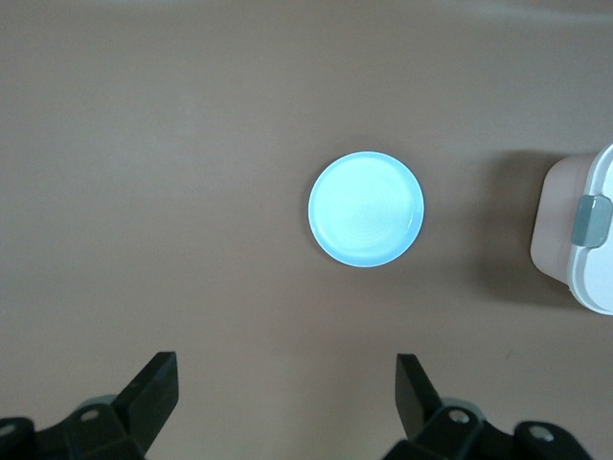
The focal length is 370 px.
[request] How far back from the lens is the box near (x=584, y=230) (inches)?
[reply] Approximately 18.4 in.
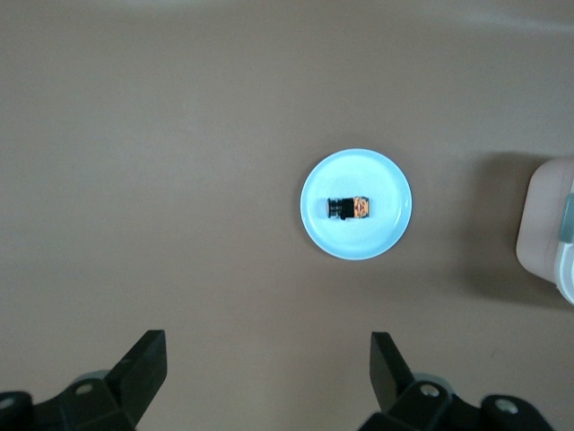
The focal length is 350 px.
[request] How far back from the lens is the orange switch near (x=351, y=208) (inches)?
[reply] Approximately 22.4 in.
